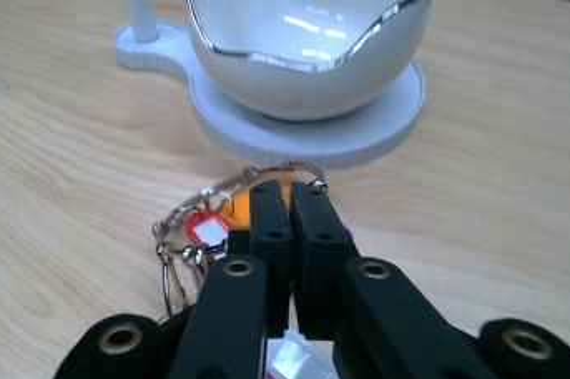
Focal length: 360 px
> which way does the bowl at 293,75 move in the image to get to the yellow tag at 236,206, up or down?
Down
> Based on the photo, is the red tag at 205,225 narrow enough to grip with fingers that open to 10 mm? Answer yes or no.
No
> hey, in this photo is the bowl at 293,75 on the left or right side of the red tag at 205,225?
Right
